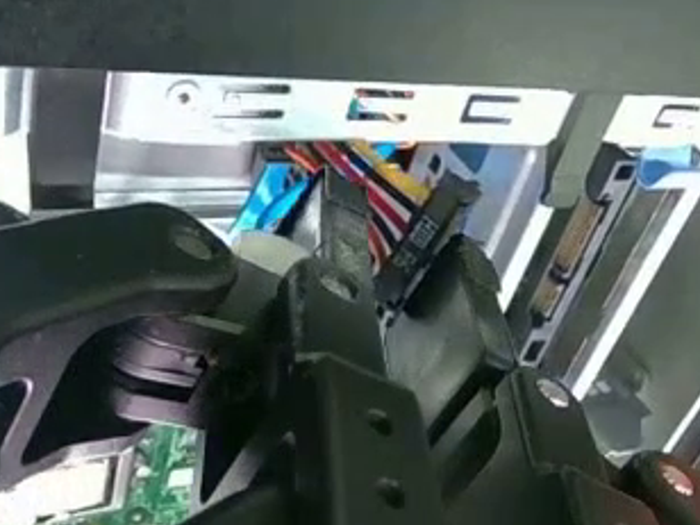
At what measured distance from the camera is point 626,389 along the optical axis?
1.024 feet

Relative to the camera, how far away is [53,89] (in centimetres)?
11.7

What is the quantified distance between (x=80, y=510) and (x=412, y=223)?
0.992 ft

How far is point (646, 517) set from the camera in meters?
0.10

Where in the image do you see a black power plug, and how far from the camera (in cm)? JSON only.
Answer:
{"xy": [412, 246], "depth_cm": 15.7}

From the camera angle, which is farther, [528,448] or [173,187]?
[173,187]

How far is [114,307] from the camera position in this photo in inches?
3.91

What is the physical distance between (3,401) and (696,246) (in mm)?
248

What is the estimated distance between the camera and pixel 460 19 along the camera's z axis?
13.5cm

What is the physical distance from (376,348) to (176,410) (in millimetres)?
27

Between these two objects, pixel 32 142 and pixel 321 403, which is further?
pixel 32 142

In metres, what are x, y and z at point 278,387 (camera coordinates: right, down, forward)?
(-0.009, 0.015, 0.109)

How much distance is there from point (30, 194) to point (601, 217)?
0.14 meters

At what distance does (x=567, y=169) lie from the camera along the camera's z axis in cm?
17.3

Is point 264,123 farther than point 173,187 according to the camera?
No

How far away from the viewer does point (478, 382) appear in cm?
13.3

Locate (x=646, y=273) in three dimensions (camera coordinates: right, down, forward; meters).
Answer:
(0.077, 0.003, 0.236)

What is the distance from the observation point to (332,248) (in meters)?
0.13
